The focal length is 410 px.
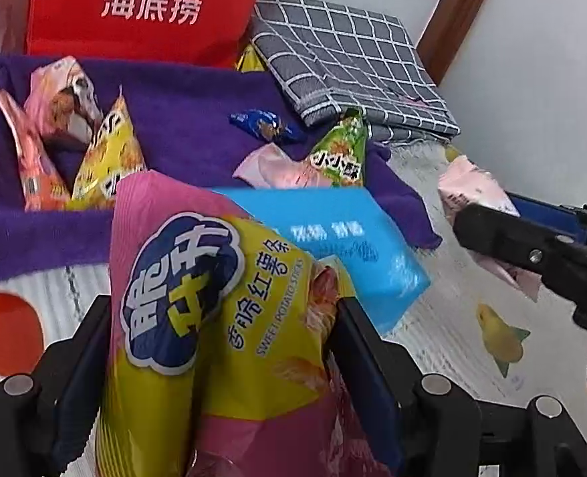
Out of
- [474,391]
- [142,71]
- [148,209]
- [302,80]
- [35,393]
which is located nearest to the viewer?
[35,393]

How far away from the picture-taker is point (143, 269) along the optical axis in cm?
8.6

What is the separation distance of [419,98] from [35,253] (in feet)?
1.816

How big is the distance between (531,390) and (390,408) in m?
0.289

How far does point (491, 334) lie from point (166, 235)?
1.038ft

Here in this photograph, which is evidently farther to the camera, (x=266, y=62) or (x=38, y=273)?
(x=266, y=62)

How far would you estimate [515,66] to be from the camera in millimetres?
623

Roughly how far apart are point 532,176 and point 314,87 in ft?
1.583

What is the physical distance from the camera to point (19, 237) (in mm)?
173

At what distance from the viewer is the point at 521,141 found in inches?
25.56

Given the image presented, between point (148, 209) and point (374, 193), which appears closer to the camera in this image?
point (148, 209)

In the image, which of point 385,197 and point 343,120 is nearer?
point 385,197

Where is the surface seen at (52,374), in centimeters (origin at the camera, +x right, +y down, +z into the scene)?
(-4.9, 3.0, 7.3)

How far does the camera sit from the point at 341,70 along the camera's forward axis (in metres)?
0.474

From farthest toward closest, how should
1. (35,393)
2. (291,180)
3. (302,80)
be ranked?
(302,80), (291,180), (35,393)

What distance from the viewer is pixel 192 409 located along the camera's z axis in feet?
0.280

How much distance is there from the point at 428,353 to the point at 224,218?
0.232 meters

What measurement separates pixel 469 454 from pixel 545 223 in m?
0.147

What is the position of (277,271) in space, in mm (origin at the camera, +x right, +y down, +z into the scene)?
(-3, 7, 85)

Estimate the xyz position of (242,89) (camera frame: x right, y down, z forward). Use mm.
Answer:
(-51, -154, 408)

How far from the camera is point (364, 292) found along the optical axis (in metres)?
0.209

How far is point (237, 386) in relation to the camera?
8.0cm

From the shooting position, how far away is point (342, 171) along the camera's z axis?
35.2 cm
